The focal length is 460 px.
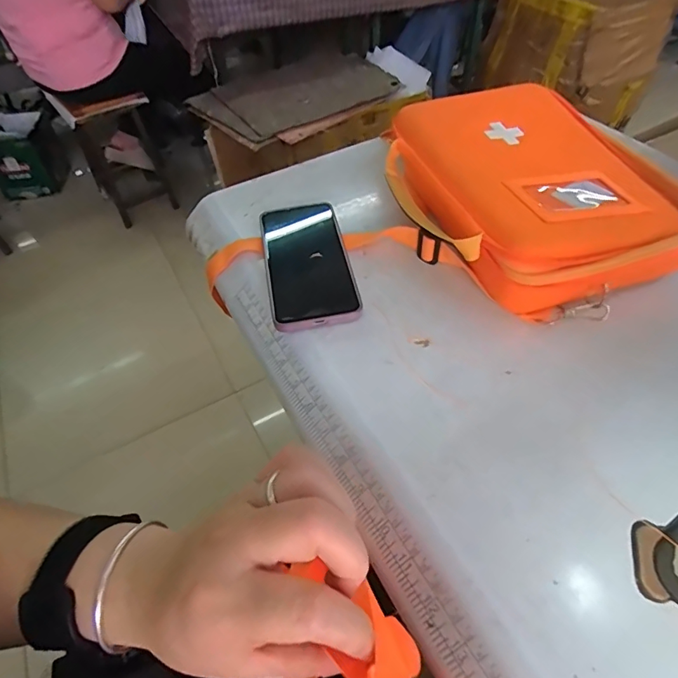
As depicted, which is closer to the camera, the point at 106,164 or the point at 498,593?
the point at 498,593

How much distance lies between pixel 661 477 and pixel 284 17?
4.983 ft

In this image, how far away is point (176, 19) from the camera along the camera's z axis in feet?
4.365

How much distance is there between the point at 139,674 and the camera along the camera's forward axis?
0.240m

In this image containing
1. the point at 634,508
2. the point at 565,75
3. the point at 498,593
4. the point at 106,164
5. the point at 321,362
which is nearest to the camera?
the point at 498,593

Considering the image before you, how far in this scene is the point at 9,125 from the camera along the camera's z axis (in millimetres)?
2208

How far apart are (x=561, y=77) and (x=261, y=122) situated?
47.87 inches

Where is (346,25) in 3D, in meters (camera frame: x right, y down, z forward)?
(0.025, -1.078, 1.575)

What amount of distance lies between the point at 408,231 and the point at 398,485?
232 mm

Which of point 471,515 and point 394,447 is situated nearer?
point 471,515

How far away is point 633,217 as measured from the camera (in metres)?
0.363

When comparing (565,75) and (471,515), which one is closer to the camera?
(471,515)

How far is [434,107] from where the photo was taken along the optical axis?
1.522 ft

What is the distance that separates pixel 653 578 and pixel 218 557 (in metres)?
0.239

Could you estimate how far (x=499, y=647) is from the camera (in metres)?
0.240

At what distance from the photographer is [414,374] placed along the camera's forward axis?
34.7cm

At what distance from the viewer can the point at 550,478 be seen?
0.290 m

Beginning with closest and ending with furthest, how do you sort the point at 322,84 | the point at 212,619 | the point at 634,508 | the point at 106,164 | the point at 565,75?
the point at 212,619
the point at 634,508
the point at 322,84
the point at 565,75
the point at 106,164

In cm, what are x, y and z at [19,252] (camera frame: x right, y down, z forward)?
(-136.9, -36.9, 196.9)

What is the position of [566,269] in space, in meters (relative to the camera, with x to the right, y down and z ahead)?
(0.166, -0.051, 0.335)

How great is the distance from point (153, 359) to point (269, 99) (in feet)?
3.026

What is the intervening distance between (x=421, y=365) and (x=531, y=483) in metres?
0.111

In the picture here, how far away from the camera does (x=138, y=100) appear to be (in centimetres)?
155.4
